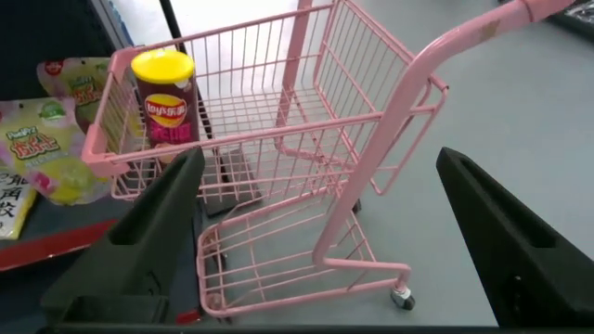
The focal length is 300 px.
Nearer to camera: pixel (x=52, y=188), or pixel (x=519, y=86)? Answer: pixel (x=52, y=188)
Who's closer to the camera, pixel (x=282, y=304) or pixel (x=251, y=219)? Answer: pixel (x=282, y=304)
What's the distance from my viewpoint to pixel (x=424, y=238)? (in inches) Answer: 43.0
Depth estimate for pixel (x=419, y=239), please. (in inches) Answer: 43.0
